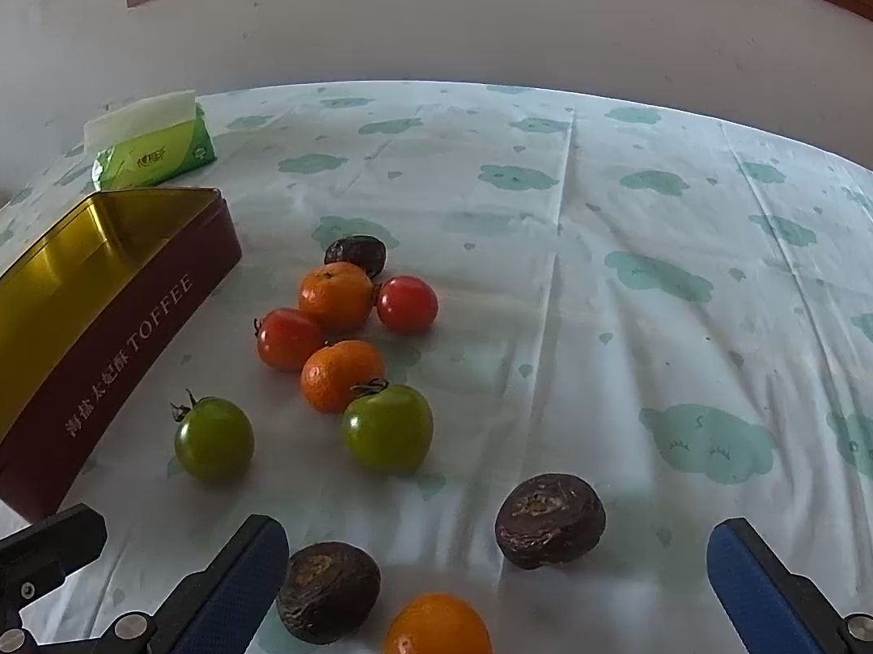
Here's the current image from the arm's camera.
Q: If I'm looking through this camera, how far away is the dark wrinkled fruit @ (554, 514)? [millimeters] Roughly is fine.
A: 168
Q: Measure the width of the dark wrinkled fruit @ (554, 514) from the image. [millimeters] Roughly is fine.
A: 39
Q: Now find how far the dark wrinkled fruit @ (554, 514) is from the cloth @ (716, 321). [millimeters] Roughly is fine.
A: 176
